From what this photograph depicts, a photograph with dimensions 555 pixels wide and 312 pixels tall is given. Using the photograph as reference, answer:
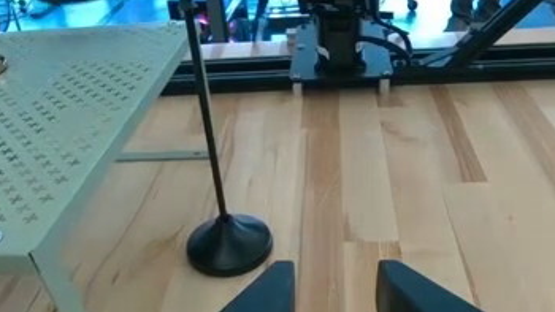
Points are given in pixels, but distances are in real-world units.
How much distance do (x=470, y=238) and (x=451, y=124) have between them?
20.2 centimetres

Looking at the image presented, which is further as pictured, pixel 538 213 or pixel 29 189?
pixel 538 213

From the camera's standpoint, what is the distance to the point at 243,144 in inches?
22.91

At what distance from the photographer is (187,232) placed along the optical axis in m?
0.455

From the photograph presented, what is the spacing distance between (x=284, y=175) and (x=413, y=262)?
17.2 cm

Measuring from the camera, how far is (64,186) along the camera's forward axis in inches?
10.43

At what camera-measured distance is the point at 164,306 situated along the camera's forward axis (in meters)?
0.380

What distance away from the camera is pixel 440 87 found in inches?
26.37

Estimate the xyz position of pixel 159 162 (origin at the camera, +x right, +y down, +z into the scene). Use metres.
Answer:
(-0.129, 0.008, 0.568)

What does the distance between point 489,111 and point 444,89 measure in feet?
0.260

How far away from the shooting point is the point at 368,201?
1.541 feet

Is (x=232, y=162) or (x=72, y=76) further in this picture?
(x=232, y=162)

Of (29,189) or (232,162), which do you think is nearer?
(29,189)

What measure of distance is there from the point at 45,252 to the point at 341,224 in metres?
0.269

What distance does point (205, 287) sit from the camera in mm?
393

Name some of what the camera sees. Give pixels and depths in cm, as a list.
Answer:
- standing black holder (222, 232): 41.3 cm

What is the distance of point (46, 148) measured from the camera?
303 mm

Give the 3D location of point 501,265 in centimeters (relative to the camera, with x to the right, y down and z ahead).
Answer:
(17.2, 8.4, 38.2)
